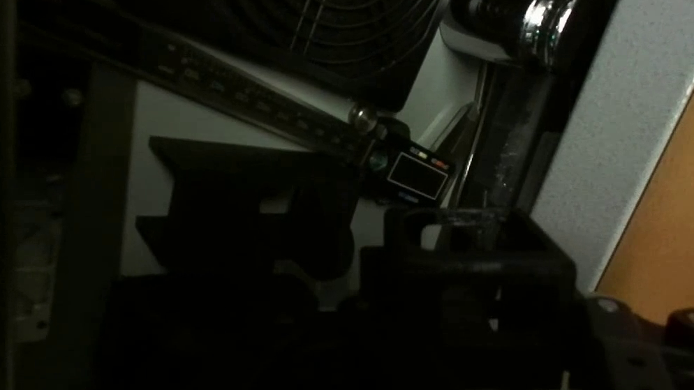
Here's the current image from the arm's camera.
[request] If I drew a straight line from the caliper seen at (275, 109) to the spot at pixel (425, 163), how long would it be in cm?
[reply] 8.5 centimeters
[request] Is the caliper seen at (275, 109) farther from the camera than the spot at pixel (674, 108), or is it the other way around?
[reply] The caliper seen at (275, 109)
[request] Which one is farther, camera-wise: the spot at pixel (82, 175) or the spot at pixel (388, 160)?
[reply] The spot at pixel (388, 160)
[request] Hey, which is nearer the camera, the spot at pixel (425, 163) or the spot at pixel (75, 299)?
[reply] The spot at pixel (75, 299)
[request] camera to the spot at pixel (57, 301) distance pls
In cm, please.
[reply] 18.4 centimeters
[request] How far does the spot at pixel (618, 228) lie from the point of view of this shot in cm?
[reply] 17.5 centimeters
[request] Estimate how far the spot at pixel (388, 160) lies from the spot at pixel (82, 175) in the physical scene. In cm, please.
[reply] 12.7 centimeters
